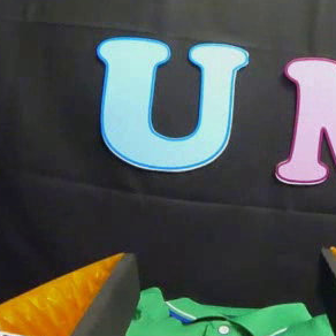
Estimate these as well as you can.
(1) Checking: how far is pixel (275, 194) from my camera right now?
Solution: It's about 788 millimeters away.
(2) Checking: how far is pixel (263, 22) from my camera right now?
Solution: It's about 754 millimeters away.
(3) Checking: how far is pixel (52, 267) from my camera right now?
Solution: It's about 898 millimeters away.
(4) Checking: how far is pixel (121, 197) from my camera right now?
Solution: It's about 845 millimeters away.
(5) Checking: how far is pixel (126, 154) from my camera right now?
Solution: It's about 830 millimeters away.
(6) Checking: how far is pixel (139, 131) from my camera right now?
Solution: It's about 820 millimeters away.
